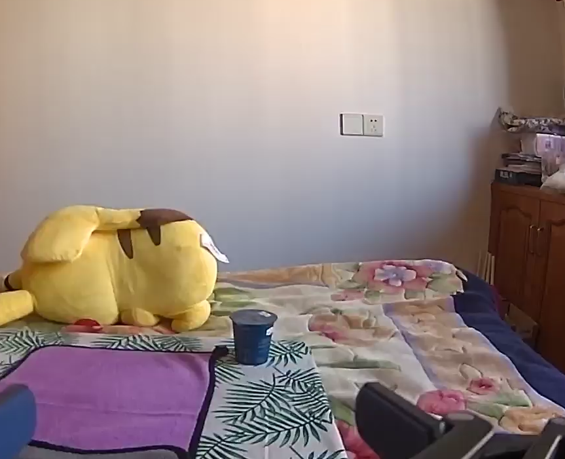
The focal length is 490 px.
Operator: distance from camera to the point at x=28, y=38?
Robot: Roughly 168.0 cm.
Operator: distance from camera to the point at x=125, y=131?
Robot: Roughly 177.5 cm.
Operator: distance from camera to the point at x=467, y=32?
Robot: Roughly 178.7 cm.
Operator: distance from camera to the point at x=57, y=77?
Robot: Roughly 171.8 cm.
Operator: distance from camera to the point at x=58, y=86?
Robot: Roughly 172.4 cm.
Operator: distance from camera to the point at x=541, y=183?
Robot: Roughly 155.8 cm.
